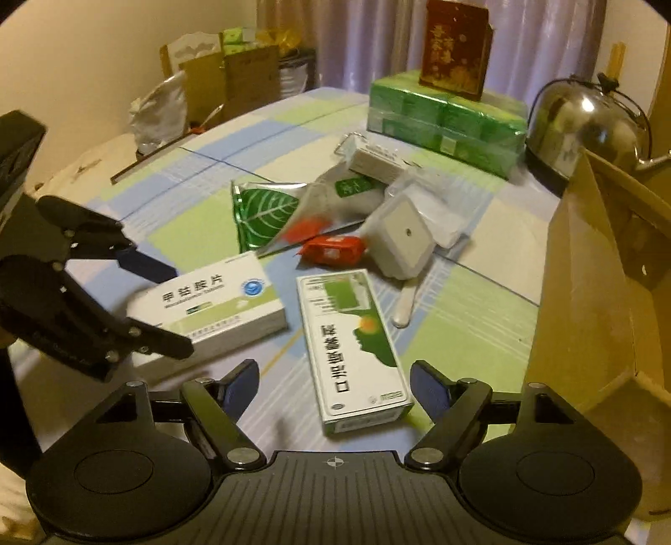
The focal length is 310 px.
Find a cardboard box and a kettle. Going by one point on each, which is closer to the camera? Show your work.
Cardboard box: pixel (362, 388), depth: about 17.8 cm
Kettle: pixel (574, 112), depth: about 33.5 cm
Depths: 17.8 < 33.5
Closer: cardboard box
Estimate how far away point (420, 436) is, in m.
0.187
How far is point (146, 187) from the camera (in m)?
0.379
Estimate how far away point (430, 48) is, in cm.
38.2
